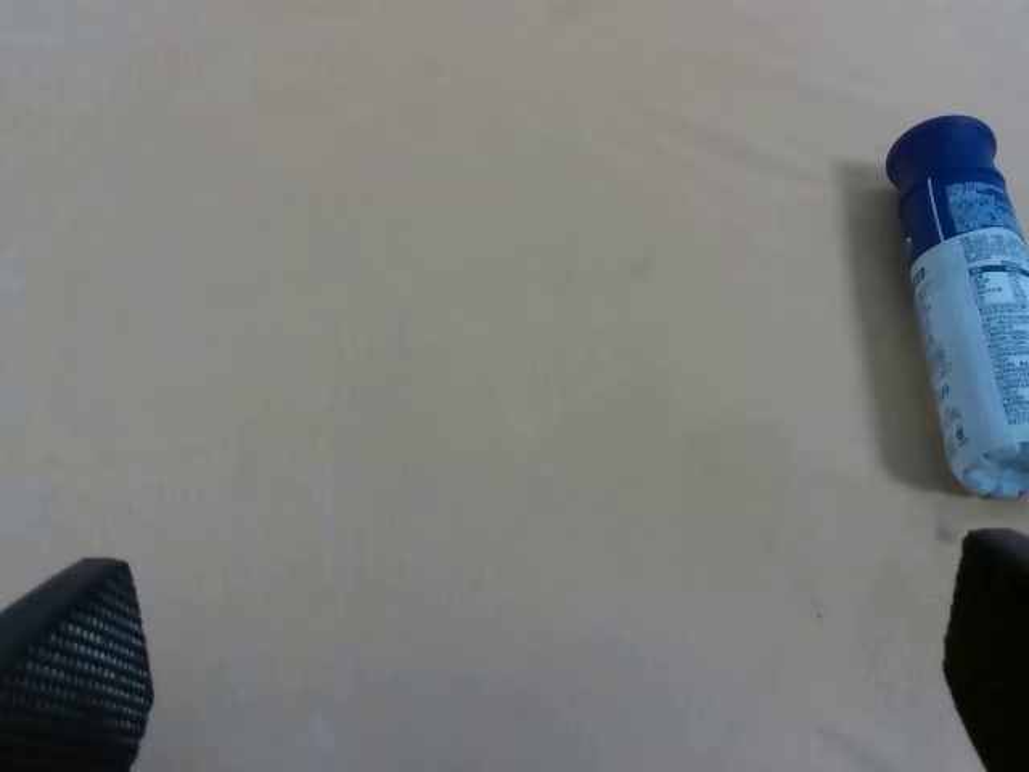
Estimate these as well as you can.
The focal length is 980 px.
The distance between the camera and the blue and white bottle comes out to 40.6 cm.
